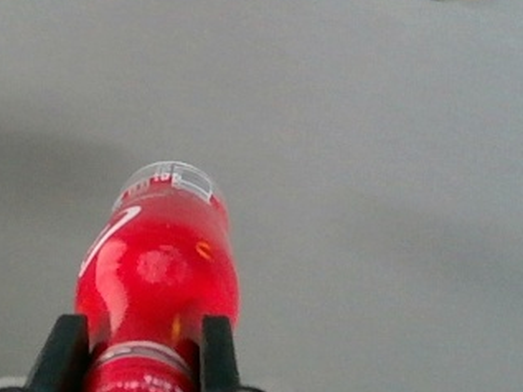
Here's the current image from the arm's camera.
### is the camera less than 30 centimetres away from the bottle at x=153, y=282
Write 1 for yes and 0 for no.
1

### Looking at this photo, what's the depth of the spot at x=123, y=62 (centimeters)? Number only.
51.6

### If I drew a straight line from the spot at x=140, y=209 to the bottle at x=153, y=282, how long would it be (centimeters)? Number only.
3.6

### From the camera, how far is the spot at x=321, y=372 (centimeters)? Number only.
62.5

